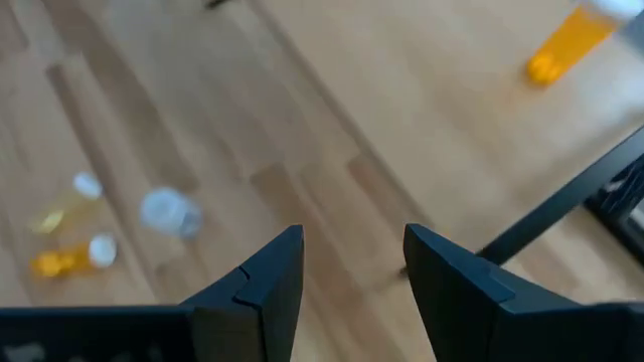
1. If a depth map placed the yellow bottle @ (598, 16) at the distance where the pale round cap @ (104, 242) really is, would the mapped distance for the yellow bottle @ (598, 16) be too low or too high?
Too high
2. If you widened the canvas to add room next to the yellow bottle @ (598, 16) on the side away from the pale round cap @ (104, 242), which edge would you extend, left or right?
Right
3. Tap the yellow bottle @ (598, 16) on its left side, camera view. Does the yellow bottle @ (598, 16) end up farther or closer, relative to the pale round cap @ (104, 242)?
Farther
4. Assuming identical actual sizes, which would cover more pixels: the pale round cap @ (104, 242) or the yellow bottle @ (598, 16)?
The yellow bottle
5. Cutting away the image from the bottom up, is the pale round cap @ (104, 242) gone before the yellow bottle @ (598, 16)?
Yes
